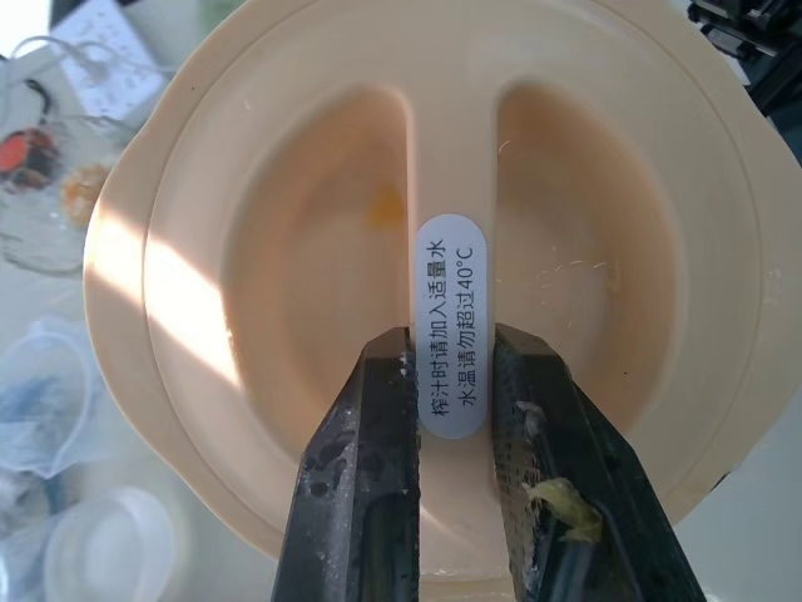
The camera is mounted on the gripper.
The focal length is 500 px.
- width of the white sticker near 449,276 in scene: 12 mm
